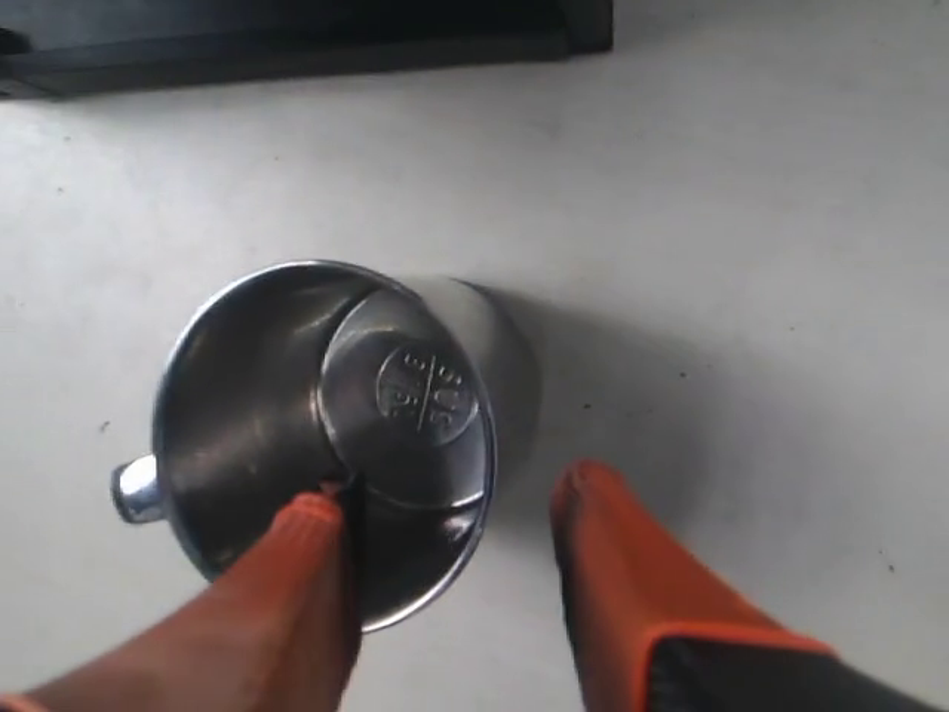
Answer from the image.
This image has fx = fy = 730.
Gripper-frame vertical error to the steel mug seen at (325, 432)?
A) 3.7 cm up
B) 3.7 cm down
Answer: B
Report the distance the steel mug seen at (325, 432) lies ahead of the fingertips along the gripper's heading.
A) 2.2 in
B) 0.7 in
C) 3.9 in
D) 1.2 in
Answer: C
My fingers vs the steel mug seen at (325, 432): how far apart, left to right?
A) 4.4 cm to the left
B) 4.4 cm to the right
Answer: A
